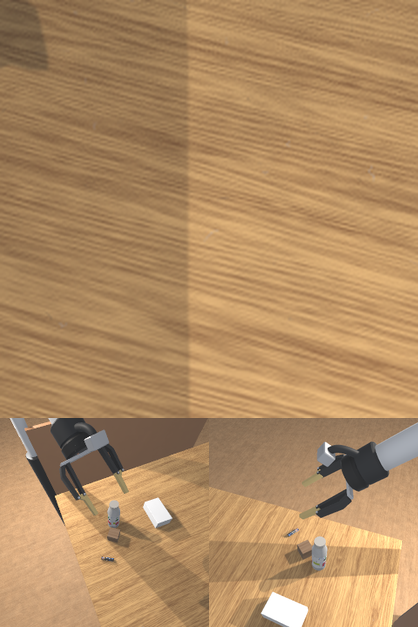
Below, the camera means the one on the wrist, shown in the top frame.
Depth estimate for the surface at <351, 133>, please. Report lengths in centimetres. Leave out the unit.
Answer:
48.1
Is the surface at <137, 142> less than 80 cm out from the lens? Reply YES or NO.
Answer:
YES.
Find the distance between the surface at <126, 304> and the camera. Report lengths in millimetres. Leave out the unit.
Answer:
406
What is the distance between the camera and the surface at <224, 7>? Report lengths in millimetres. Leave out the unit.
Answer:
536
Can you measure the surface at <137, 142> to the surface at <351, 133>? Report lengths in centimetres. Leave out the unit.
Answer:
11.3
